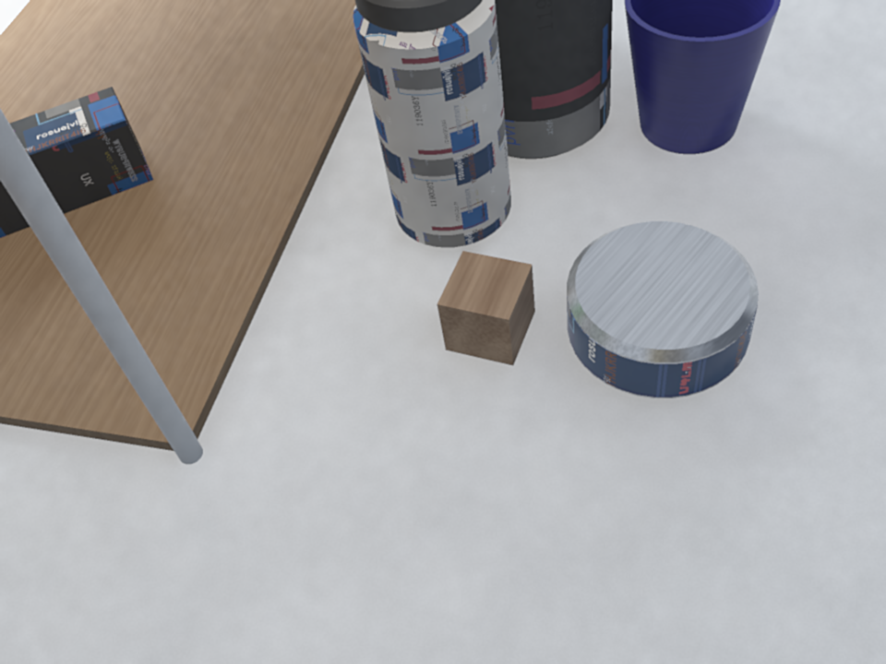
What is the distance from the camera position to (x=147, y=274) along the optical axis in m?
0.51

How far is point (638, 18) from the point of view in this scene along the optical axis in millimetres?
477

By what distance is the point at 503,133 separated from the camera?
0.47 meters

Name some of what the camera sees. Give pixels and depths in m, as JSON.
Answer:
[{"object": "can", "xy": [661, 309], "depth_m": 0.419}, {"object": "cup", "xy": [695, 72], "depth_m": 0.477}]

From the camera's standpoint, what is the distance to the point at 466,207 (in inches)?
18.78

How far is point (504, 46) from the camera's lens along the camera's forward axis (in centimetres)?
48.0

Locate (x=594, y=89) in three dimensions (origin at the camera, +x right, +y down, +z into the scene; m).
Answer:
(0.082, -0.131, 0.514)

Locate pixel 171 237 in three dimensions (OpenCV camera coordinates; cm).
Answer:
(-15.0, -5.2, 52.5)

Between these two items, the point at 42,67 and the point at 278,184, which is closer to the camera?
the point at 278,184

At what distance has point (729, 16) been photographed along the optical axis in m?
0.52

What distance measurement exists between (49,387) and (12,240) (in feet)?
0.39

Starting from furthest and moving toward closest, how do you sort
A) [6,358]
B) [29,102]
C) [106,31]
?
[106,31] → [29,102] → [6,358]

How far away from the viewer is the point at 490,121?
0.45 metres

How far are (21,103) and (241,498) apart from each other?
35.1 cm

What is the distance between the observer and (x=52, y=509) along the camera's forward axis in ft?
1.42

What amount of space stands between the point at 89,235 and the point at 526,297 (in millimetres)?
255

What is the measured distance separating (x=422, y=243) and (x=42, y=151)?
0.21 metres
